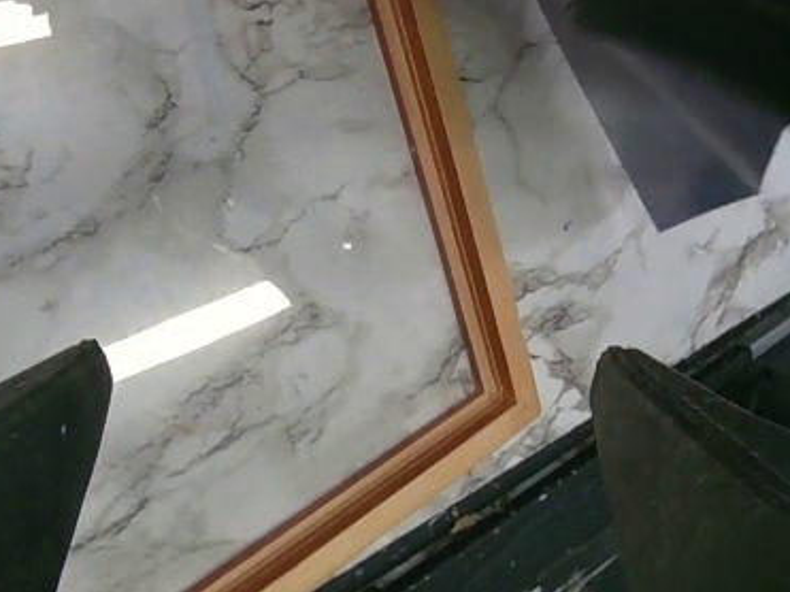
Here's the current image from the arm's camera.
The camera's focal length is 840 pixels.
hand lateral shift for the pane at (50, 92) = 4.1 inches left
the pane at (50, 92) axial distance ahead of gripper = 5.3 inches
